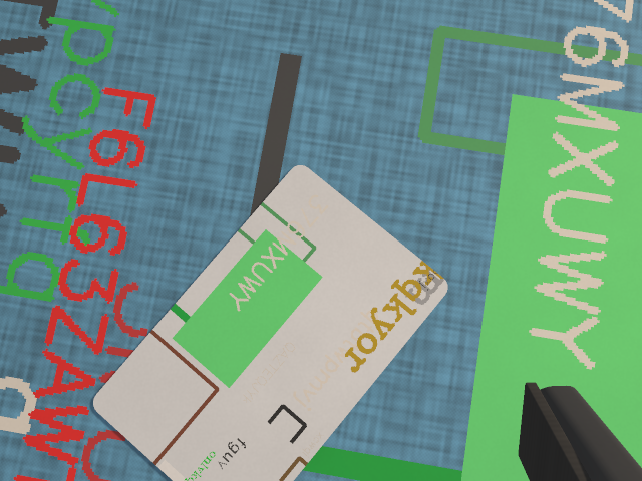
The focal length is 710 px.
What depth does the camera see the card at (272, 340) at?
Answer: 18.8 centimetres
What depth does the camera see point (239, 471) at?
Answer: 18.3 centimetres
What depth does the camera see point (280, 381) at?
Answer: 18.6 centimetres
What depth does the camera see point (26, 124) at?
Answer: 20.0 centimetres
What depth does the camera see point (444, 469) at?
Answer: 18.2 centimetres
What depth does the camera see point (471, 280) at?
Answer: 19.0 centimetres
